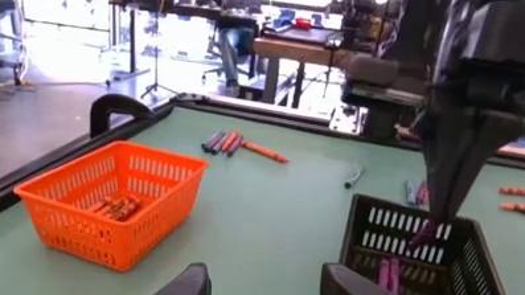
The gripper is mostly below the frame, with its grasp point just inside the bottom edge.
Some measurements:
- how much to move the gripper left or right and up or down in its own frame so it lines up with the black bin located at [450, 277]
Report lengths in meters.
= 0.193 right; 0.135 down
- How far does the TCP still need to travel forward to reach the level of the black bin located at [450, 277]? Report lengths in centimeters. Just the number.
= 24.8
